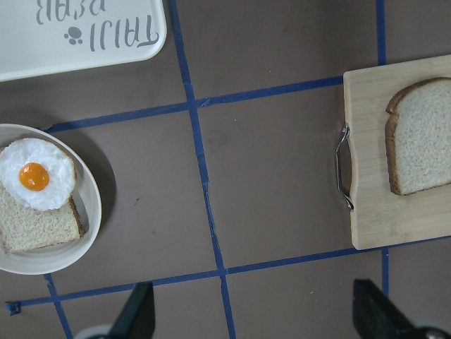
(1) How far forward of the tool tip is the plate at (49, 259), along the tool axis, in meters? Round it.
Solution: 0.27 m
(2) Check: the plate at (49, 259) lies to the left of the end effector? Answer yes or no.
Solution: yes
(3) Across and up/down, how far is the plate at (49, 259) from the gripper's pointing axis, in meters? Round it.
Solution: left: 0.25 m, down: 0.09 m
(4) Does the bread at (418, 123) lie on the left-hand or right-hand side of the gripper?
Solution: right
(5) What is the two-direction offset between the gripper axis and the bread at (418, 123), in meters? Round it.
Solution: right: 0.22 m, up: 0.09 m
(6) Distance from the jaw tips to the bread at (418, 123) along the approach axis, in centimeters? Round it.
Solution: 25 cm
